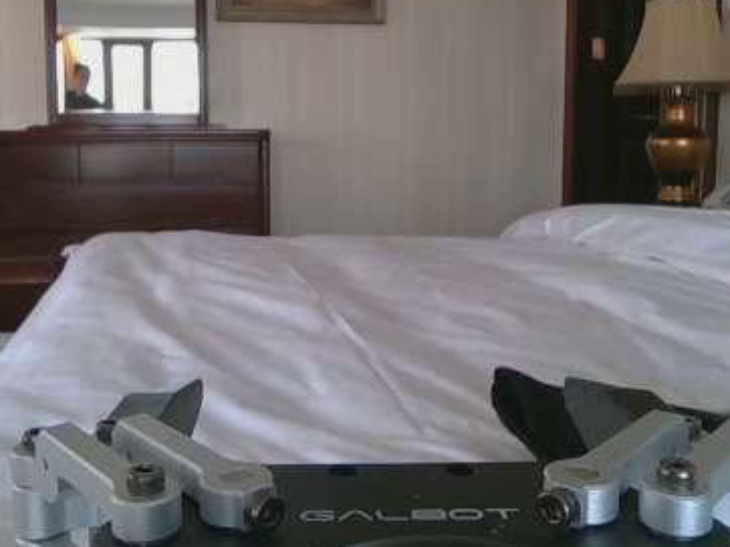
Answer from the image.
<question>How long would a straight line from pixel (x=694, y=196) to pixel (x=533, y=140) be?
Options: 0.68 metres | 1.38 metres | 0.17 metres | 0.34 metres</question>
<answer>1.38 metres</answer>
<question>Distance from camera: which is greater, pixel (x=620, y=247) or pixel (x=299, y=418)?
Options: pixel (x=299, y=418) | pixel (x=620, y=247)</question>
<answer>pixel (x=620, y=247)</answer>
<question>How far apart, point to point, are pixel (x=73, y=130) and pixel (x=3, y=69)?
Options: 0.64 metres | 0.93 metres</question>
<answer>0.64 metres</answer>
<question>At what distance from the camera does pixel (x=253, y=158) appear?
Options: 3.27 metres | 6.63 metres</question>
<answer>3.27 metres</answer>
